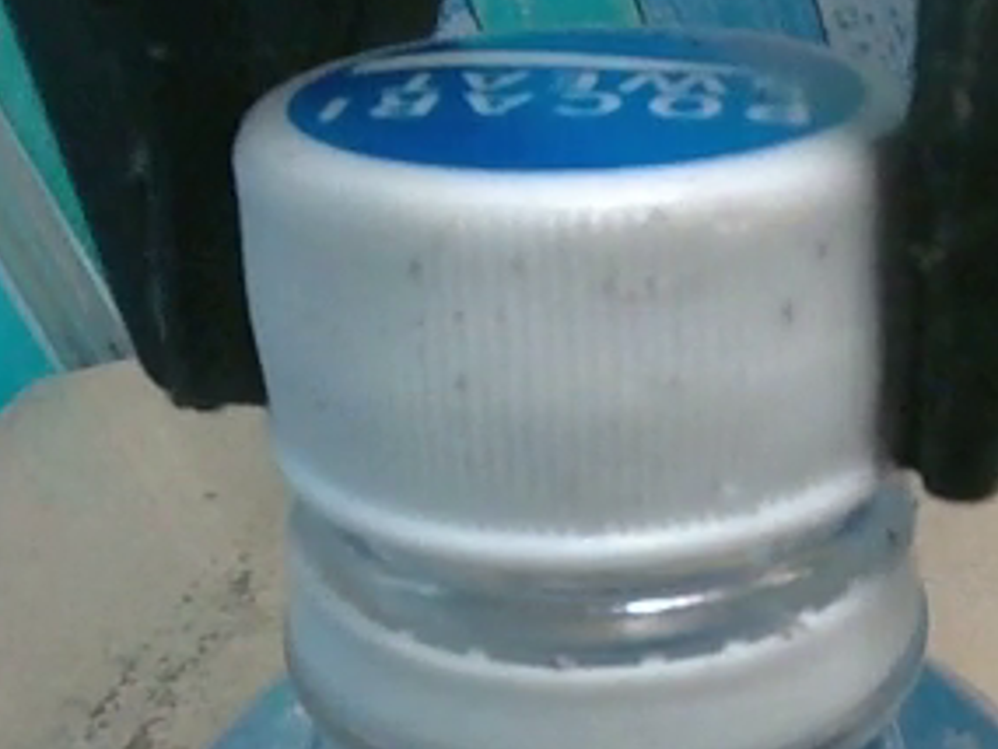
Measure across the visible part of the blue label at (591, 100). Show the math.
True size ≈ 2.4 cm
Edges: (288, 114), (866, 88)
Apparent size = √((866 − 288)² + (114 − 88)²) = 579 px
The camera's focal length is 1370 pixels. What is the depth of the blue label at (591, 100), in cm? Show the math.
Distance = focal length × true size ÷ apparent size = 1370 × 2.4 ÷ 579 = 5.7 cm
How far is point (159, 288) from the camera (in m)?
0.06
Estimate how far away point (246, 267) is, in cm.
5.9
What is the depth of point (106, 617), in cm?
50.9
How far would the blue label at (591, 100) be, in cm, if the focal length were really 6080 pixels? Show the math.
Distance = focal length × true size ÷ apparent size = 6080 × 2.4 ÷ 579 = 25.2 cm
